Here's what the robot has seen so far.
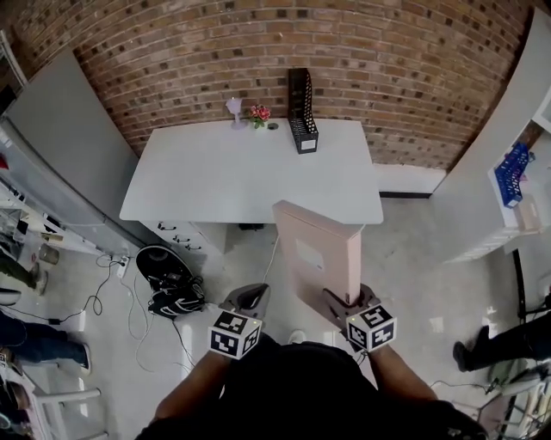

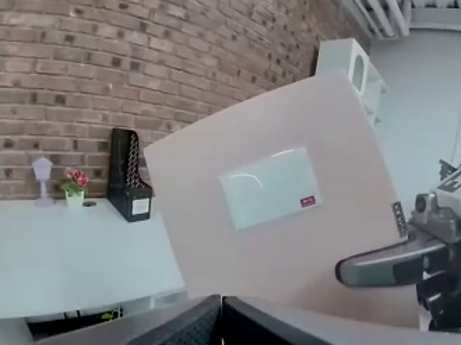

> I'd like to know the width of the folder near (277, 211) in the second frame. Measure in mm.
56
